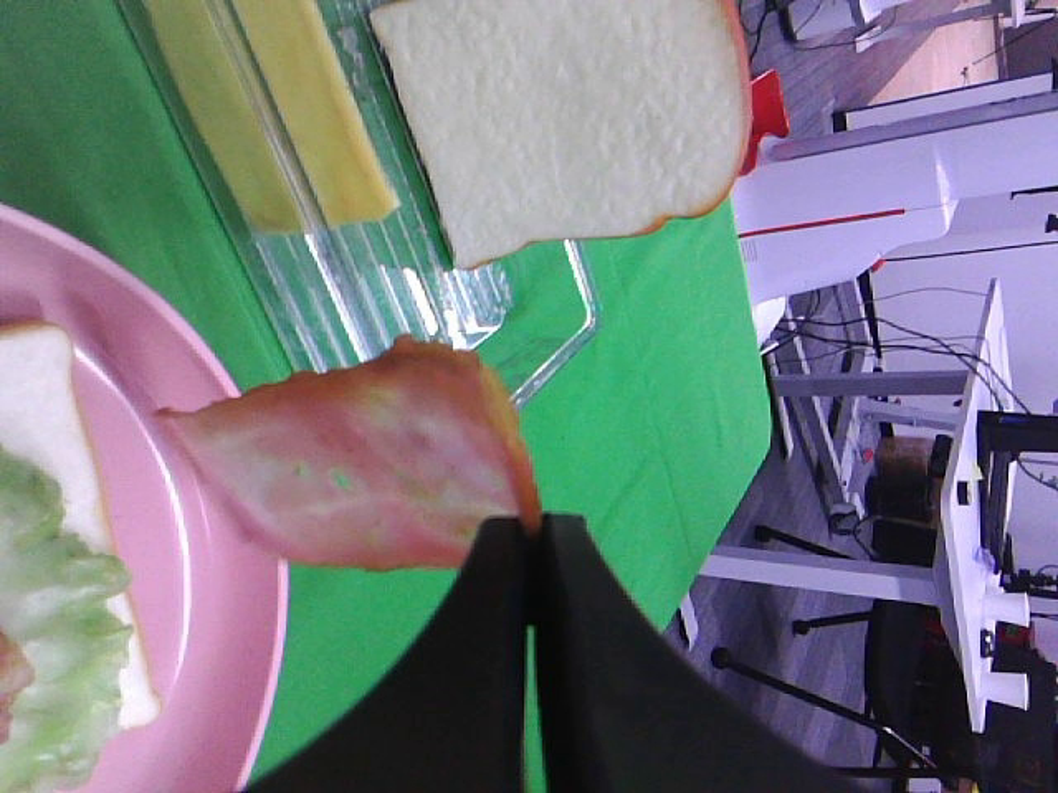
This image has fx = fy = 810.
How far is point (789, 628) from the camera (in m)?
2.71
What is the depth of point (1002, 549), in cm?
182.2
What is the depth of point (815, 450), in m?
3.08
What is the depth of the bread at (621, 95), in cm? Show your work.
Actual size: about 13.1 cm
Endpoints: (414, 137), (746, 70)
Size in pixels = sqrt((746 - 414)^2 + (137 - 70)^2) = 339 px
Depth = focal length * actual size / size in pixels = 810 * 13.1 / 339 = 31.3 cm
